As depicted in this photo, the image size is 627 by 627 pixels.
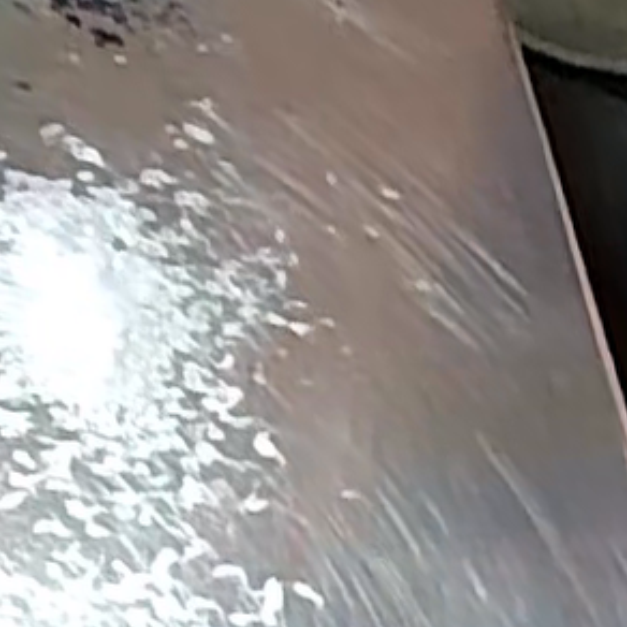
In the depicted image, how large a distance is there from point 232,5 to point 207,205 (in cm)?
4.8

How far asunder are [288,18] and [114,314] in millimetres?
79

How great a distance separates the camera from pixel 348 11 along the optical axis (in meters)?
0.29

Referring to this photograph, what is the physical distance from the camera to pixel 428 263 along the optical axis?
0.834 feet

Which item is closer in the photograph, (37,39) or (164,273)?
(164,273)

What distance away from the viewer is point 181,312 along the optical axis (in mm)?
242

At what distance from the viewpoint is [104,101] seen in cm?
26.7

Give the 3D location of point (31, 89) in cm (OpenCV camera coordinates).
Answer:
(-5.2, -4.2, 26.6)

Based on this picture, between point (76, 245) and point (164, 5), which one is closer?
point (76, 245)

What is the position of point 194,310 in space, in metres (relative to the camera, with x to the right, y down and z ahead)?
(-0.020, -0.001, 0.243)

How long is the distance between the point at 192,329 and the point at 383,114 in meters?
0.06

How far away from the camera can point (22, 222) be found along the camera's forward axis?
249 millimetres

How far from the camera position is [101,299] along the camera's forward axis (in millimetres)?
240

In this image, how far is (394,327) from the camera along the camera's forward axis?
0.806 ft

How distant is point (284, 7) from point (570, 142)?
3.20 inches

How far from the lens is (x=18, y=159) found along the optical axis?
257 millimetres

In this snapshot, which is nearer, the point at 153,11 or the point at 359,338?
the point at 359,338

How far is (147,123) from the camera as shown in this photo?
265 millimetres

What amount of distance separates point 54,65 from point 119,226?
4.0cm

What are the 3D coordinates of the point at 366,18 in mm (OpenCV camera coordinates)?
(10, -58, 291)
